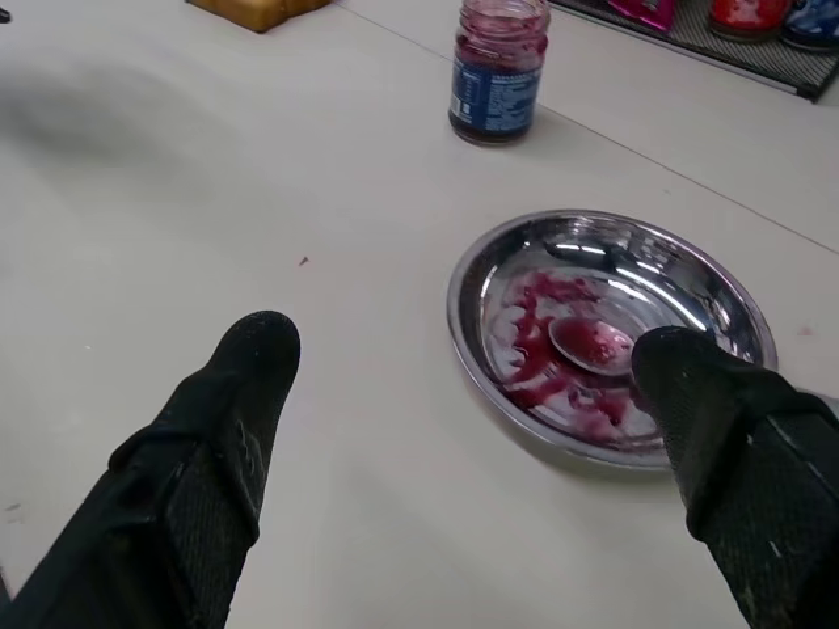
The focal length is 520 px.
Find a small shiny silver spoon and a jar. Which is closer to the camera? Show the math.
Small shiny silver spoon: at (593, 343), depth ~ 23.3 cm
Jar: at (502, 33), depth ~ 29.4 cm
Depths: 23.3 < 29.4
Closer: small shiny silver spoon
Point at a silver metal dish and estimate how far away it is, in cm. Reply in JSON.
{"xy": [552, 275], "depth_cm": 26.1}
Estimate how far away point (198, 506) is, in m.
0.063
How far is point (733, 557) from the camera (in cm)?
7.3
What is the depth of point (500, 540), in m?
0.183
